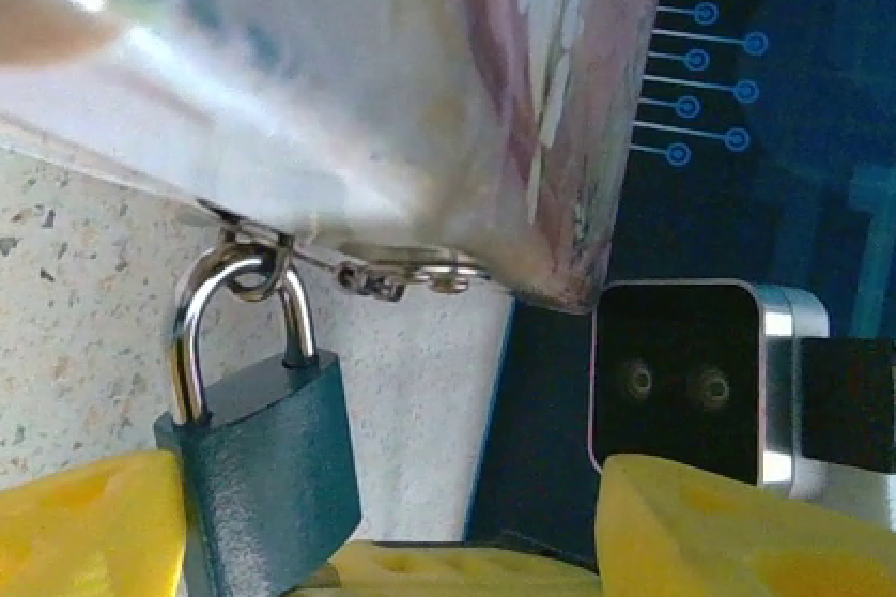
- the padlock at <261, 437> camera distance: 99 millimetres.
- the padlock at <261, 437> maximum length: 43 millimetres.
